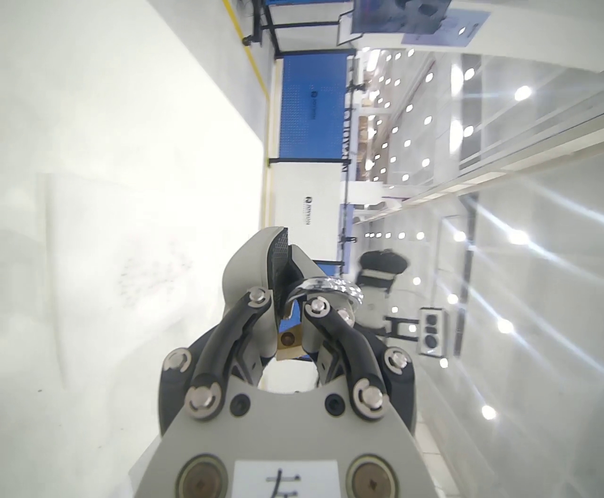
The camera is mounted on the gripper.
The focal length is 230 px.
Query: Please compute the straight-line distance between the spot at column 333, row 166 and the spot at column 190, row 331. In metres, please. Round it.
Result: About 3.28 metres, straight-line.
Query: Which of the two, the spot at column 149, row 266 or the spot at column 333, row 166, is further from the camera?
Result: The spot at column 333, row 166 is the more distant one.
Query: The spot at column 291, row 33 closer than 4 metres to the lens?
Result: yes
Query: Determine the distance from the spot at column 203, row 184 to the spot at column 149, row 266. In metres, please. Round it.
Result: That's roughly 0.18 metres.
